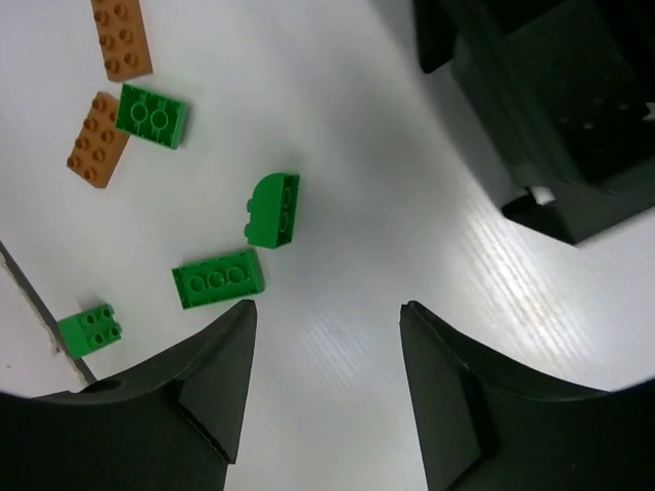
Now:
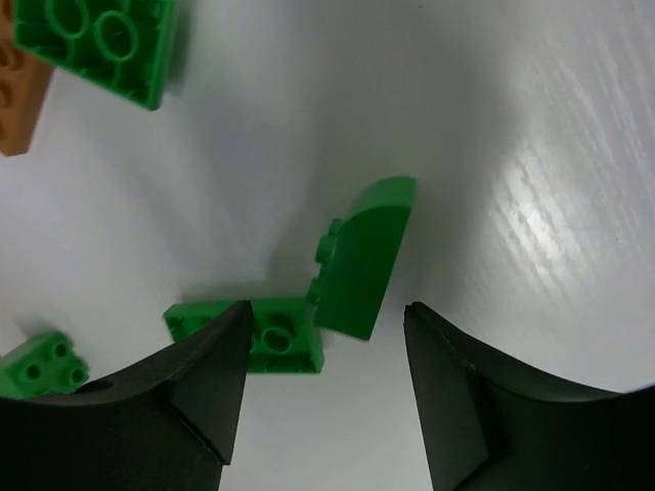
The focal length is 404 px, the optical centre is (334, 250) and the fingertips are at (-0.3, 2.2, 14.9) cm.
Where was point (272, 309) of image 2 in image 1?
[232, 255]
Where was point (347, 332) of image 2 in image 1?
[265, 246]
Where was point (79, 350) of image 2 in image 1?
[116, 317]
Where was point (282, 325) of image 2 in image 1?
[238, 265]
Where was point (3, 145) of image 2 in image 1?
[96, 183]
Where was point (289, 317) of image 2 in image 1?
[241, 260]
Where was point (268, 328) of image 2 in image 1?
[230, 268]
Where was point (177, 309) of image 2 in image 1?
[179, 266]
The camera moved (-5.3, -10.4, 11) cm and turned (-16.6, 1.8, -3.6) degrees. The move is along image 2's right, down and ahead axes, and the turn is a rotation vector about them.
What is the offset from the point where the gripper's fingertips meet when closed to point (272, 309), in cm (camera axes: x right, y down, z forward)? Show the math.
Same point in image 1: (232, 255)
Lens distortion: small
Corrected for the turn = (232, 255) rotated by (16.6, -1.8, 3.6) degrees = (217, 127)
Disparity in y = 127 - 309 = -182 px
Pixels from centre = 127 - 250 = -123 px
Depth = (focal length × move down - pixels from centre × move ahead) / disparity = (404 × (-10.4) - (-123) × 11) / (-182) = (-4201.6 - (-1353)) / (-182) = -2848.6 / (-182) = 15.7 cm
Right of the camera = (x - centre x) × depth / focal length = (272 - 334) × 15.7 / 404 = -2.4 cm
Down from the camera = (y - centre y) × depth / focal length = (309 - 250) × 15.7 / 404 = 2.3 cm
Offset = (right, down, depth) - fingertips = (-2.4, 2.3, 15.7) - (-0.3, 2.2, 14.9) = (-2.1, 0.1, 0.8) cm
If I closed now, would that point be between the fingertips? maybe
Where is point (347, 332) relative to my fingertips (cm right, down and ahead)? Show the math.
Same point in image 1: (265, 246)
Lens distortion: small
Corrected for the turn = (265, 246) rotated by (16.6, -1.8, 3.6) degrees = (252, 120)
Disparity in y = 120 - 332 = -212 px
Pixels from centre = 120 - 250 = -130 px
Depth = (focal length × move down - pixels from centre × move ahead) / disparity = (404 × (-10.4) - (-130) × 11) / (-212) = (-4201.6 - (-1430)) / (-212) = -2771.6 / (-212) = 13.1 cm
Right of the camera = (x - centre x) × depth / focal length = (347 - 334) × 13.1 / 404 = 0.4 cm
Down from the camera = (y - centre y) × depth / focal length = (332 - 250) × 13.1 / 404 = 2.7 cm
Offset = (right, down, depth) - fingertips = (0.4, 2.7, 13.1) - (-0.3, 2.2, 14.9) = (0.7, 0.5, -1.8) cm
If I closed now, would that point be between the fingertips? maybe
